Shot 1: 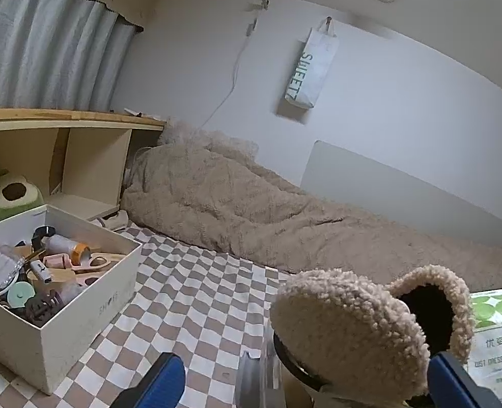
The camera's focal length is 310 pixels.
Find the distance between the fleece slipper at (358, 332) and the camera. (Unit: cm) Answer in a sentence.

By my estimate, the fleece slipper at (358, 332) is 15.7 cm from the camera.

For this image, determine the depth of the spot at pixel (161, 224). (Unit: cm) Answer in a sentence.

The spot at pixel (161, 224) lies at roughly 90.5 cm from the camera.

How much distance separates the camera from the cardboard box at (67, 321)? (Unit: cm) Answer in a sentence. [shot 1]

The camera is separated from the cardboard box at (67, 321) by 33.3 cm.

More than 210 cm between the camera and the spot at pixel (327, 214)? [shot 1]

no

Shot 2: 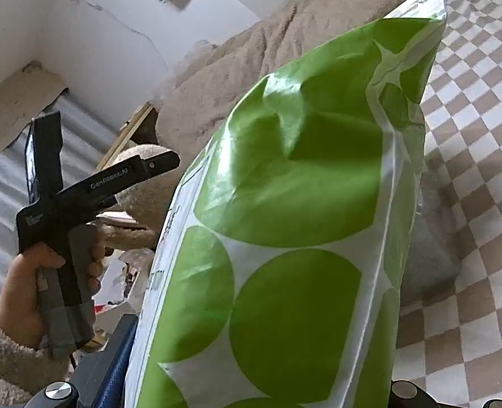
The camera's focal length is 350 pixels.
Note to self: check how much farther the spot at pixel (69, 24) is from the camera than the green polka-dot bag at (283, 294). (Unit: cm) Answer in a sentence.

In this image, the spot at pixel (69, 24) is behind the green polka-dot bag at (283, 294) by roughly 121.8 cm.

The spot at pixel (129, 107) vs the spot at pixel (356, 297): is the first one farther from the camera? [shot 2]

yes

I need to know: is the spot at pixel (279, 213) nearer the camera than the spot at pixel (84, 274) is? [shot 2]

yes

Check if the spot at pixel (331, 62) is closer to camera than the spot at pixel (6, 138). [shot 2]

yes

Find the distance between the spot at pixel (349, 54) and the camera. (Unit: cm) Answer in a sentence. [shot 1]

Relative to the camera, the spot at pixel (349, 54) sits at a depth of 111.6 cm.

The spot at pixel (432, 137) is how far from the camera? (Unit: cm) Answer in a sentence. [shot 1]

The z-distance from the camera to the spot at pixel (432, 137) is 112.7 cm.

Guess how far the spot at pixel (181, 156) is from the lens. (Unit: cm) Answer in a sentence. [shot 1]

The spot at pixel (181, 156) sits 99.1 cm from the camera.

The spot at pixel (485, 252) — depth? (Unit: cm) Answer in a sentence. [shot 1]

Relative to the camera, the spot at pixel (485, 252) sits at a depth of 101.2 cm.

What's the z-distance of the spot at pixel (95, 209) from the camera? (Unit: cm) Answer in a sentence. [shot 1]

In camera coordinates, the spot at pixel (95, 209) has a depth of 86.5 cm.

